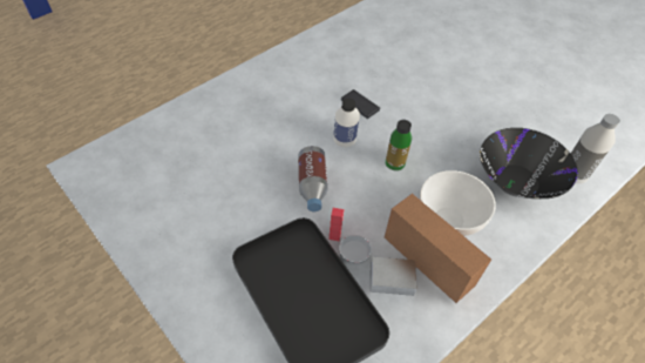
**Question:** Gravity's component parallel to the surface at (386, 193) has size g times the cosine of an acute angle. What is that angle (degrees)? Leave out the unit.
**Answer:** 90

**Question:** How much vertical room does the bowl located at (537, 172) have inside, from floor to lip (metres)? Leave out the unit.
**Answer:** 0.064

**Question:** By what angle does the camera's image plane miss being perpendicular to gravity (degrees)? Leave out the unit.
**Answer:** 38

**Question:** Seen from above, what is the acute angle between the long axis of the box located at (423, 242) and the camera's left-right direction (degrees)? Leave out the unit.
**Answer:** 48

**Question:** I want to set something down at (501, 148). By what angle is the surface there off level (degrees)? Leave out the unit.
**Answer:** 51

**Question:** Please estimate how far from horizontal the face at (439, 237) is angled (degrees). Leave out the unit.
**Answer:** 0

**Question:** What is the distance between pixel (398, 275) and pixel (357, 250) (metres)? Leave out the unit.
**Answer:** 0.101

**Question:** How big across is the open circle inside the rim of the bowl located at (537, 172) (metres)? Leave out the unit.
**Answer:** 0.193

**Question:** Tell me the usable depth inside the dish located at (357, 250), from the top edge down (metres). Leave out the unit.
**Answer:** 0.013

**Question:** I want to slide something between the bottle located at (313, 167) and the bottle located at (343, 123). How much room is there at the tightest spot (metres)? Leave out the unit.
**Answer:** 0.065

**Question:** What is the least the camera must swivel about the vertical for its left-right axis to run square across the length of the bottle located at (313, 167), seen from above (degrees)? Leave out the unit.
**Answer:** 6

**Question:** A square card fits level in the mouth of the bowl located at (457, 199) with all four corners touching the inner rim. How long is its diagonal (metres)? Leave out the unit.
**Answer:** 0.138

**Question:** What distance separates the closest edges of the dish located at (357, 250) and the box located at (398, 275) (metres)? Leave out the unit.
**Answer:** 0.008

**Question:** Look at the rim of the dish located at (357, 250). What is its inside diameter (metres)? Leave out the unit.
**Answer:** 0.060

